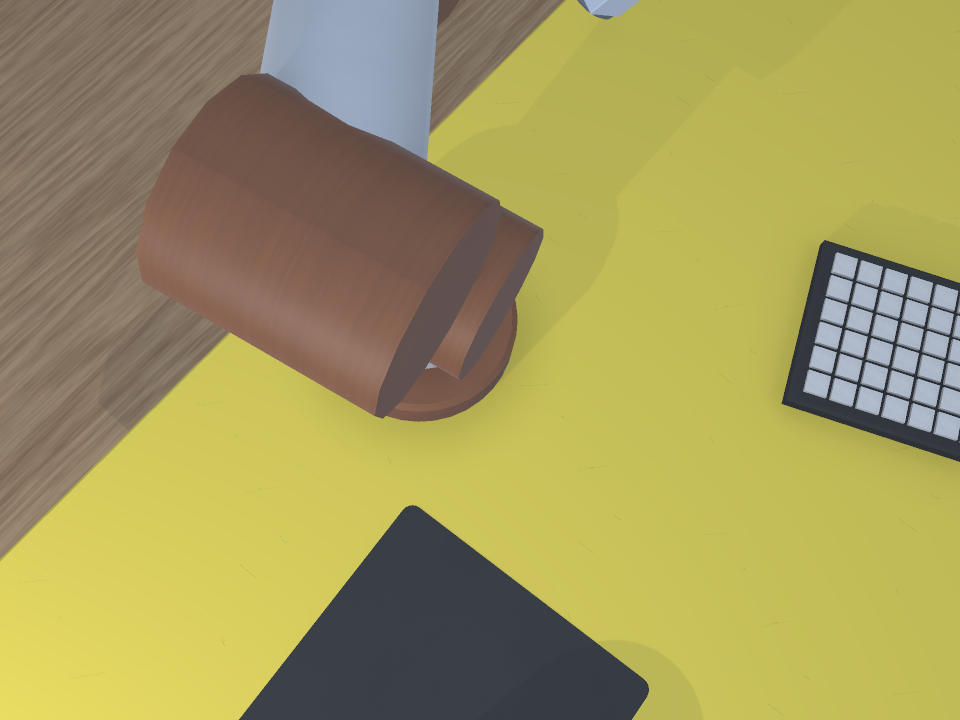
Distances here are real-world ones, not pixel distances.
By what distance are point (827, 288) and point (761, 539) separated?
0.190 metres

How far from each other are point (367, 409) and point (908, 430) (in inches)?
18.73

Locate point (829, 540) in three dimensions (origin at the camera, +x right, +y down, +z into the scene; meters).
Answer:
(0.240, 0.124, 0.741)

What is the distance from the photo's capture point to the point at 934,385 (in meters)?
0.762

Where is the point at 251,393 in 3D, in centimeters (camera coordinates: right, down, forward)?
(-15.8, 2.3, 74.7)

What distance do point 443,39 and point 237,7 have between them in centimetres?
33.5

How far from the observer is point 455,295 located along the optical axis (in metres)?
0.458

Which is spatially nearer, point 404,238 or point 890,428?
point 404,238

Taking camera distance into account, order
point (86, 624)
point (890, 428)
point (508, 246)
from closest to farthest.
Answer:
point (508, 246) < point (86, 624) < point (890, 428)

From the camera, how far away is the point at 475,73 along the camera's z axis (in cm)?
172.5

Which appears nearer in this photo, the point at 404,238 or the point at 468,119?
the point at 404,238

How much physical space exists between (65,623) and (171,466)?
11.9cm

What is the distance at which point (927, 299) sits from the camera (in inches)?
30.78

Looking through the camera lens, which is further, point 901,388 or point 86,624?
point 901,388

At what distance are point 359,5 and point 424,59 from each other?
0.121 ft

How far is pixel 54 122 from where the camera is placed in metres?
1.653

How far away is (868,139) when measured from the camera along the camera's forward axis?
83.9 cm

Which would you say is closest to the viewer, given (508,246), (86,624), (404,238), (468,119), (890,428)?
(404,238)

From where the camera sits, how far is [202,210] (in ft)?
1.323

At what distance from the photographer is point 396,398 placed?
1.497 ft

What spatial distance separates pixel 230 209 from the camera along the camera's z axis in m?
0.401

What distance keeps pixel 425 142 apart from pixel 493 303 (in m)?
0.142

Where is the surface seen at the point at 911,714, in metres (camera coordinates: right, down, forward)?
(0.284, 0.233, 0.709)
